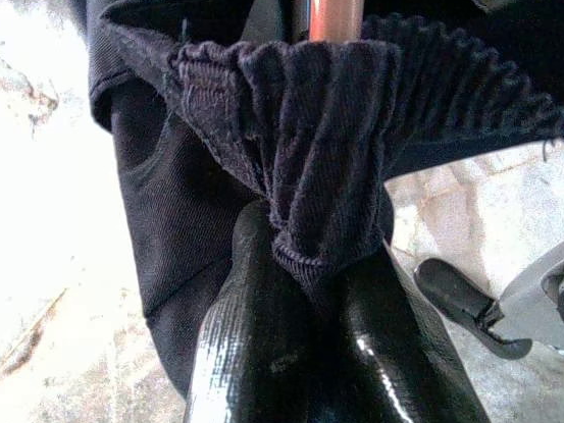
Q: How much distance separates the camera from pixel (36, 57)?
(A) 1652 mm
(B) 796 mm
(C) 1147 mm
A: (B) 796 mm
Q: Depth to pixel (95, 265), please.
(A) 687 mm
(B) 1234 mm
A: (A) 687 mm
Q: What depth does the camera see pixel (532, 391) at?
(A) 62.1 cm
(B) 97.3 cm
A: (A) 62.1 cm
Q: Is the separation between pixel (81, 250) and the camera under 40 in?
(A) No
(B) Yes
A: (B) Yes
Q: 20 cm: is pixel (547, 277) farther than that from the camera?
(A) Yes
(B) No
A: (A) Yes
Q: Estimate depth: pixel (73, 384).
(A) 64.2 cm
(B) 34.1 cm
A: (A) 64.2 cm
